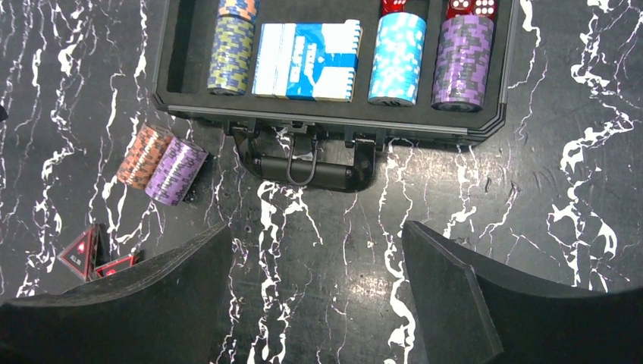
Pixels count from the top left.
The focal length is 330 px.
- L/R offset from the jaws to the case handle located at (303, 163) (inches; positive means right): -0.6
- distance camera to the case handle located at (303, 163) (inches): 12.7
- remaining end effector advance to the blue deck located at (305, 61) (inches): 7.2
